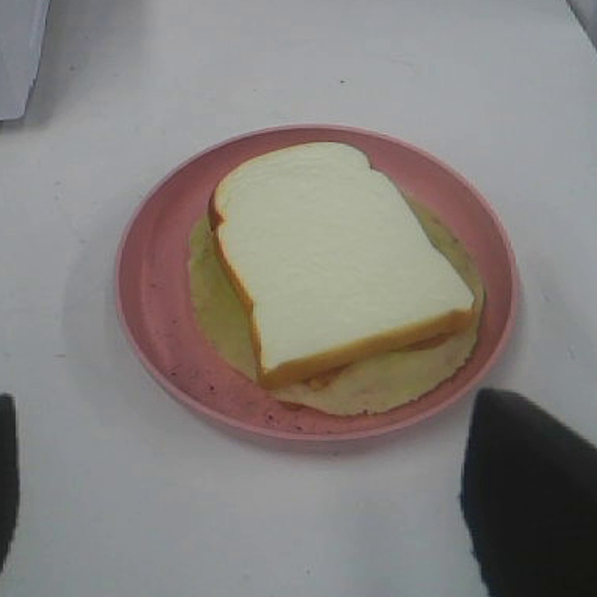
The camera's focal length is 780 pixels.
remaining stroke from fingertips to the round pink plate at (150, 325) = 27 cm
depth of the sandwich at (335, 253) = 38 cm
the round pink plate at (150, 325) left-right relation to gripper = left
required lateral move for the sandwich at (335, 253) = right
